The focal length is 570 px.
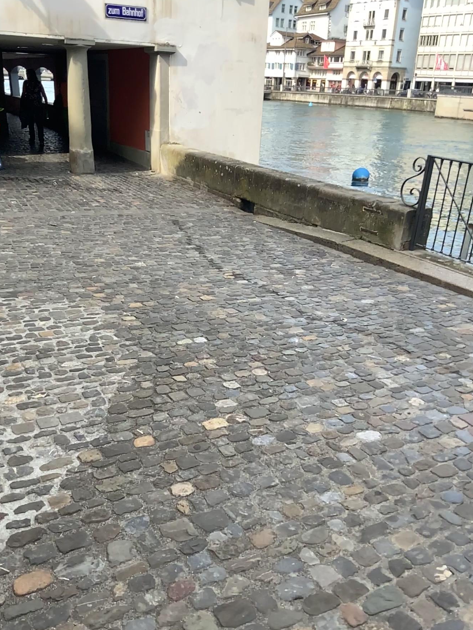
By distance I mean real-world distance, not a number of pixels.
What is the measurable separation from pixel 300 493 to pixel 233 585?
562mm

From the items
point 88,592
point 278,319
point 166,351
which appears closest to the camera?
point 88,592

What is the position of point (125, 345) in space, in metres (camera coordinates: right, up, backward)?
(-0.70, -0.20, -3.63)

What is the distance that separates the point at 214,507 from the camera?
224cm

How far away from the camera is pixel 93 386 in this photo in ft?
10.2

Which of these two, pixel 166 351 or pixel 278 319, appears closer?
pixel 166 351

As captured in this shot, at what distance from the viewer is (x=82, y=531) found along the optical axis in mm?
2065

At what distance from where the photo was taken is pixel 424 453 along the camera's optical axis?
107 inches

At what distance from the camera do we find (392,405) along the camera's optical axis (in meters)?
3.17

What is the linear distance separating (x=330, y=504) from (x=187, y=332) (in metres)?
1.87

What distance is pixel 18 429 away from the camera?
2.64m

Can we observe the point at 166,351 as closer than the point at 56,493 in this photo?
No

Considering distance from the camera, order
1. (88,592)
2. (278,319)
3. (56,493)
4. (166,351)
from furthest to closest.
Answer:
(278,319) → (166,351) → (56,493) → (88,592)

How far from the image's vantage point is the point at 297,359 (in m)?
3.66

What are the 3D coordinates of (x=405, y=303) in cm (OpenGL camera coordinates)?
(145, 10, -492)

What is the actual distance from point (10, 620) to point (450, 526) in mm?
1607

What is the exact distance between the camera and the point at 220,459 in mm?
2547

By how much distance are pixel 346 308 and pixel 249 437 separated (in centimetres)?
221

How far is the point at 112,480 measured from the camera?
235 cm

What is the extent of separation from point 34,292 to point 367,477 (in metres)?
2.96

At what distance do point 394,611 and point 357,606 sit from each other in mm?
118

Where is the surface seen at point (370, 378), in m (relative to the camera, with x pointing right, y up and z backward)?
(0.81, -0.39, -3.48)
